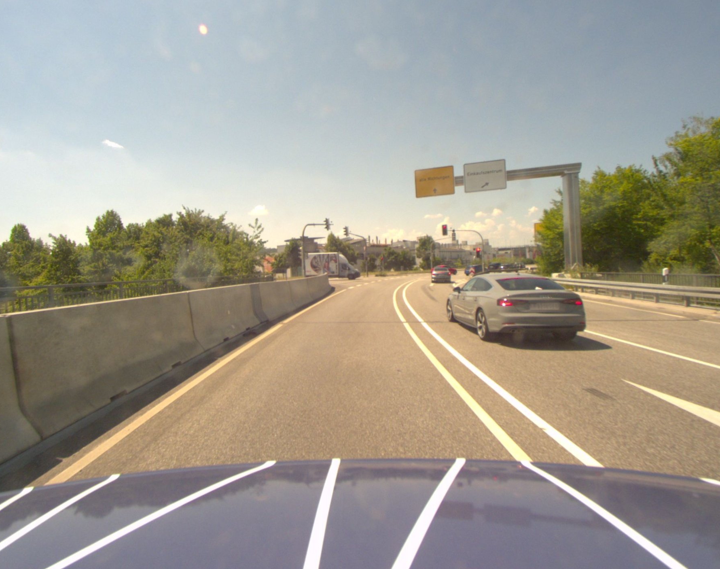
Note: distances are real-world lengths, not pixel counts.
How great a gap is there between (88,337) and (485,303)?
6.71 metres

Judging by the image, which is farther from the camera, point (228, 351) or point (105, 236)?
point (105, 236)

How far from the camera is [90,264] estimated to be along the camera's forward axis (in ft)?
109

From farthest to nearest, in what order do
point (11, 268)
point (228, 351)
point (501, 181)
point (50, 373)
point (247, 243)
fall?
point (11, 268), point (501, 181), point (247, 243), point (228, 351), point (50, 373)

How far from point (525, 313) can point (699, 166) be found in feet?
57.4

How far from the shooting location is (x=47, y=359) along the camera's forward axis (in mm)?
3438

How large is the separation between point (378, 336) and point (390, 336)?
0.94 feet

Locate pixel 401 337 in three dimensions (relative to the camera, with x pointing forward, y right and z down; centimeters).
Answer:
(854, 90, 120)

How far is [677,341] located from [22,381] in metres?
10.6

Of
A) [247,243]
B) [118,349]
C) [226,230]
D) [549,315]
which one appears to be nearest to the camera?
[118,349]

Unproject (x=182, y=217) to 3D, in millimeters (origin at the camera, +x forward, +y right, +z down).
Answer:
(26583, -13386, -4980)

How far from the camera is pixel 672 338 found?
8305 millimetres

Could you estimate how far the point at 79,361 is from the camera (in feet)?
12.6

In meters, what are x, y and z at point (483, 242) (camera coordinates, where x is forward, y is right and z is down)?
(44.49, 14.33, -5.00)

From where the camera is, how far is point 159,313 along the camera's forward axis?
5483 mm

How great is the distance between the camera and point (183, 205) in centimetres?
2909

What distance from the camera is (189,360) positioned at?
6.09 meters

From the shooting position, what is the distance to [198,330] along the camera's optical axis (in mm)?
6840

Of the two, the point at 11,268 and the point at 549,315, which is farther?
the point at 11,268

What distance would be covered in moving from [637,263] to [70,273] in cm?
4562

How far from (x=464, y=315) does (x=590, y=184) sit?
24.0 metres

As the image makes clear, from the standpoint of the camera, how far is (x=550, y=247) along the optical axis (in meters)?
31.5

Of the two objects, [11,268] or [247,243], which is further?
[11,268]
